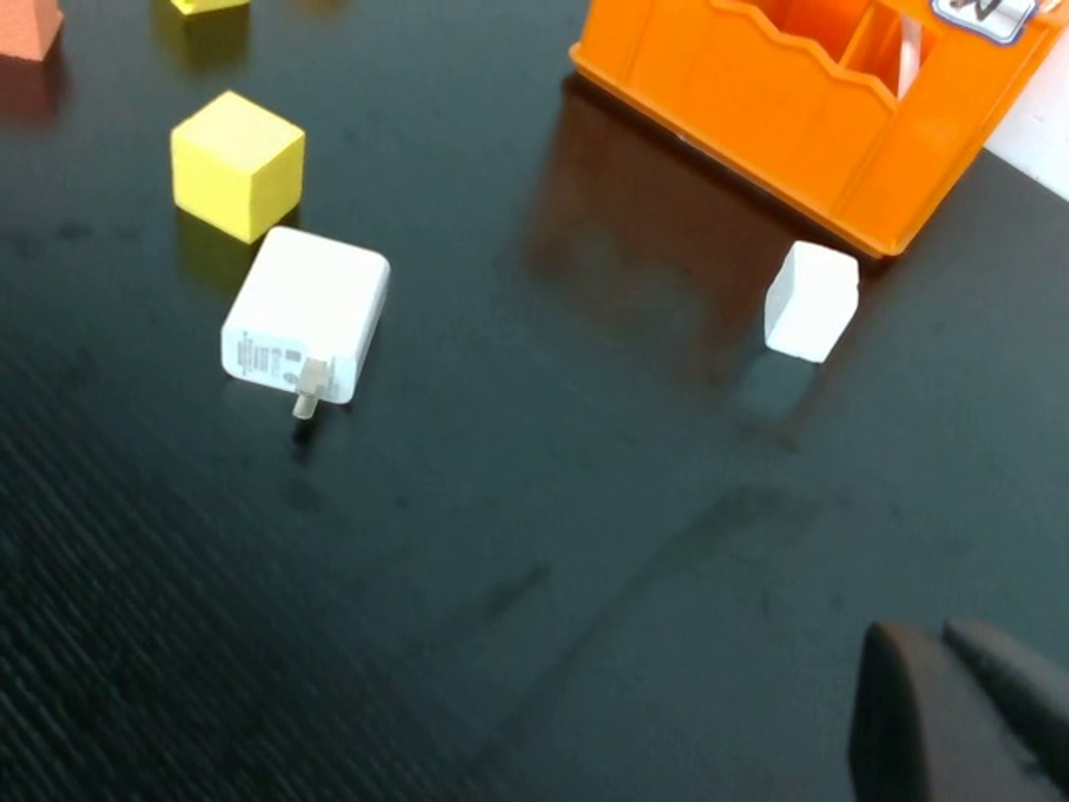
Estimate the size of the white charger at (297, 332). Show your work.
Physical size: about 5.7 cm
Edge pixels: (279, 387), (328, 240)
Size in pixels = sqrt((328 - 279)^2 + (387 - 240)^2) = 155 px
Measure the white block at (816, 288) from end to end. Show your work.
Physical size: about 4.6 cm
Edge pixels: (793, 356), (829, 250)
Size in pixels = sqrt((829 - 793)^2 + (356 - 250)^2) = 112 px
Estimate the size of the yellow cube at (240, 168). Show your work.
Physical size: about 5.3 cm
Edge pixels: (172, 132), (299, 199)
Size in pixels = sqrt((299 - 172)^2 + (199 - 132)^2) = 144 px
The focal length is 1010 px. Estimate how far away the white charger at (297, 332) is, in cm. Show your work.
Distance from the camera = focal length * physical size / size in pixels = 1010 * 5.7 / 155 = 37.1 cm
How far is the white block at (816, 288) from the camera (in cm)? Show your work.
Distance from the camera = focal length * physical size / size in pixels = 1010 * 4.6 / 112 = 41.5 cm
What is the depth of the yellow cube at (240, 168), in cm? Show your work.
Distance from the camera = focal length * physical size / size in pixels = 1010 * 5.3 / 144 = 37.2 cm
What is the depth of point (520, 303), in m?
0.40
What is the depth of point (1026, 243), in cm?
52.0
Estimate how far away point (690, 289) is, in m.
0.43
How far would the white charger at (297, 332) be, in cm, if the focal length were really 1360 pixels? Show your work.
Distance from the camera = focal length * physical size / size in pixels = 1360 * 5.7 / 155 = 50.0 cm
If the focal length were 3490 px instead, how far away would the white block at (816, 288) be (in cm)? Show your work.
Distance from the camera = focal length * physical size / size in pixels = 3490 * 4.6 / 112 = 143.3 cm
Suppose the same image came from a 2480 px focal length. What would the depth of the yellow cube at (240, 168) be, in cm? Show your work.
Distance from the camera = focal length * physical size / size in pixels = 2480 * 5.3 / 144 = 91.3 cm
